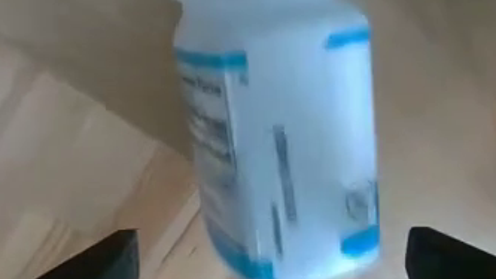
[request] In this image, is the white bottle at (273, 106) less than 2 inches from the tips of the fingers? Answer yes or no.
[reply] Yes
